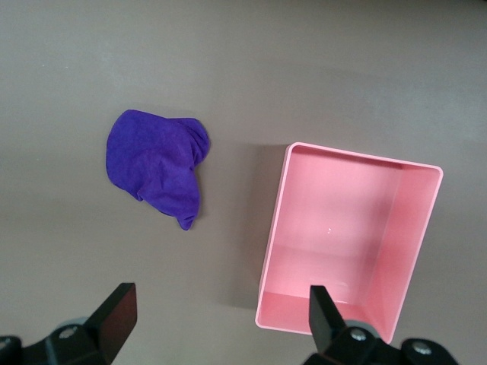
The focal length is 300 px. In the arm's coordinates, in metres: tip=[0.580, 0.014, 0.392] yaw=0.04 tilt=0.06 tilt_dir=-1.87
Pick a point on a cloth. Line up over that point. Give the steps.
Cloth: at (154, 152)
Where the gripper would land: (241, 179)
Offset right in the picture ≈ -0.155 m
Offset up in the picture ≈ 0.053 m
Picture right, in the arm's axes = (cos(yaw), sin(yaw)) = (cos(0.04), sin(0.04)) = (0.999, 0.040)
Picture up, in the arm's axes = (-sin(yaw), cos(yaw)) = (-0.040, 0.999)
Move = offset right × picture right + offset up × picture up = -0.155 × (0.999, 0.040) + 0.053 × (-0.040, 0.999) = (-0.157, 0.047) m
Goal = tip + move = (0.580, 0.014) + (-0.157, 0.047) = (0.423, 0.061) m
Distance to move = √((-0.157)² + 0.047²) = 0.164 m
Lined up to begin with (within 0.02 m)? 0.164 ≥ 0.02, so no
